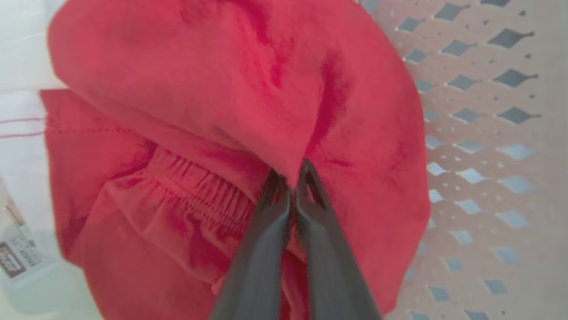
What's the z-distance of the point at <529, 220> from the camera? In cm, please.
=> 8 cm
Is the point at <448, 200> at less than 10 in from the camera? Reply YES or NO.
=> YES
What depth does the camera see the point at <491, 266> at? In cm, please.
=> 9 cm
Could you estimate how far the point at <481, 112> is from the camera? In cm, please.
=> 8 cm
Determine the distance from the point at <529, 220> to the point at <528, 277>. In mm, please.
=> 17 mm
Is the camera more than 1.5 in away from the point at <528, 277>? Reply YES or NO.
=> YES
